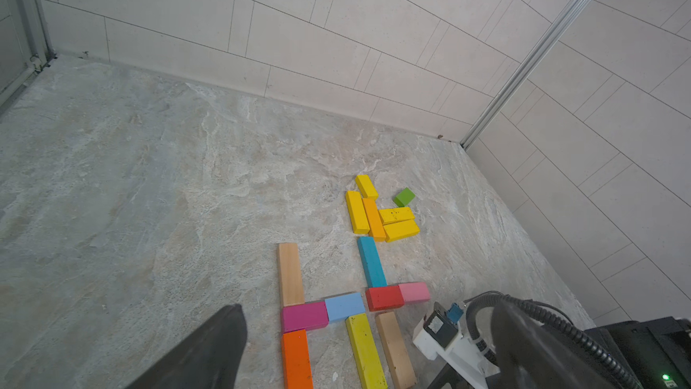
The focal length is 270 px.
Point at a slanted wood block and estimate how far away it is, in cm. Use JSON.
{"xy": [291, 288], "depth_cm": 36.4}
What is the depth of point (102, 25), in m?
0.491
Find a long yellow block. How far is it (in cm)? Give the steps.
Position in the image: (360, 226)
Edges: (351, 190), (363, 234)
Size in the image = sqrt((363 - 351)**2 + (234 - 190)**2) = 46 px
Actual size ~ 8.9 cm
Distance from the camera = focal length * actual size / size in the image = 270 * 8.9 / 46 = 52.2 cm
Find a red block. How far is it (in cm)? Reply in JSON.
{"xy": [384, 297], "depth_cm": 42.1}
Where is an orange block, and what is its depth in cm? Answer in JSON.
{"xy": [297, 370], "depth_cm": 30.2}
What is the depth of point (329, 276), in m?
0.417
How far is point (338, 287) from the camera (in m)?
0.410
